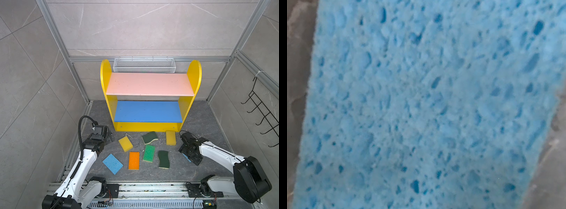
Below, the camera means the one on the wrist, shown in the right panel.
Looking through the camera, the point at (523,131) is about 3 inches away.
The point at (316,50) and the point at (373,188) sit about 2 inches from each other.
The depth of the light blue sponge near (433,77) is 3 inches.
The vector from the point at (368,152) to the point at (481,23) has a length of 2 inches.
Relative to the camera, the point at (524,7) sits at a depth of 3 inches.
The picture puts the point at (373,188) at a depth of 4 inches.
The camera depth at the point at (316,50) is 3 inches.
